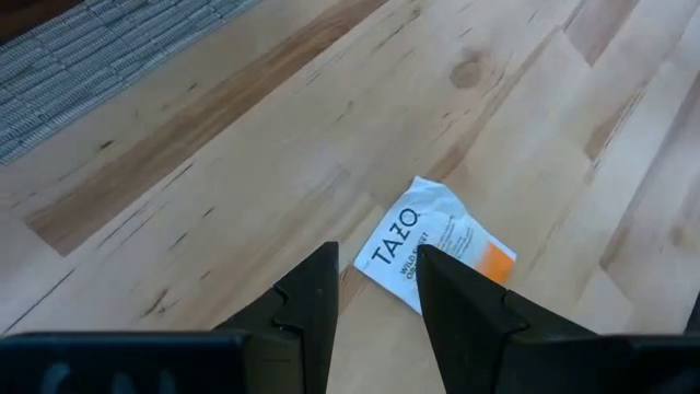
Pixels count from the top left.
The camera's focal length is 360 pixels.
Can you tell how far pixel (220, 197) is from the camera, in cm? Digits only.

16.1

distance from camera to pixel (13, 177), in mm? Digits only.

135

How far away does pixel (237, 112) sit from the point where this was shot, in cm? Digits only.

17.1

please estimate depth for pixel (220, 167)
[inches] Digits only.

6.4

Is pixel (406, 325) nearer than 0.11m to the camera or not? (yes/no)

No

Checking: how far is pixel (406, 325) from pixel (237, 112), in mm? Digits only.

137

